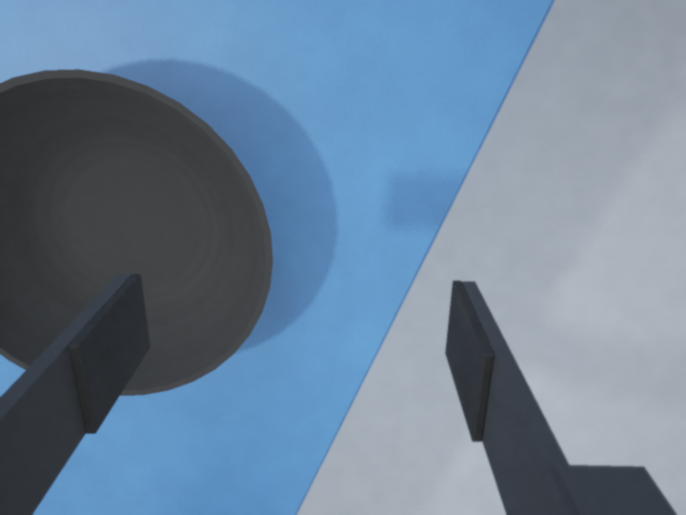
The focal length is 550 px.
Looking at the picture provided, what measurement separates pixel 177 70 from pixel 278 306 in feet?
0.41

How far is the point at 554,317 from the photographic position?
113.7 centimetres

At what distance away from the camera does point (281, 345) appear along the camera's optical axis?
11.67 inches

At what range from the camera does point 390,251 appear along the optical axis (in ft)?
0.91

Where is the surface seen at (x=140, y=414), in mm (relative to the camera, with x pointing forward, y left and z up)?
(312, 116, -90)

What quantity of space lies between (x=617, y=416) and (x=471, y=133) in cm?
120.2

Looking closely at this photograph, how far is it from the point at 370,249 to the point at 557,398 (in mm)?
1092

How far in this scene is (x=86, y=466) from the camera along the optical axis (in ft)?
1.07

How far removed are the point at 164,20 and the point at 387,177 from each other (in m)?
0.12

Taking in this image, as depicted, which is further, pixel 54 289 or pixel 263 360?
pixel 263 360

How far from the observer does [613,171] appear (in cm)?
102.4

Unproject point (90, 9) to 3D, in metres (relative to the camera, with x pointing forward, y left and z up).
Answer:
(0.234, 0.108, 0.106)

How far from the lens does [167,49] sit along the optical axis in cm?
24.0

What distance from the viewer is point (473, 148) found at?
0.846 feet

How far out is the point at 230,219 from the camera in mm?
256

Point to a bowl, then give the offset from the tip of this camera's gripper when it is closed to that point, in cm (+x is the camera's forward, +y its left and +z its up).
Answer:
(125,212), offset (10.9, 9.2, 3.8)

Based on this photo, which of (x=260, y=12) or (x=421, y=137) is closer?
(x=260, y=12)

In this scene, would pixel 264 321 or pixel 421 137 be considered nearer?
pixel 421 137
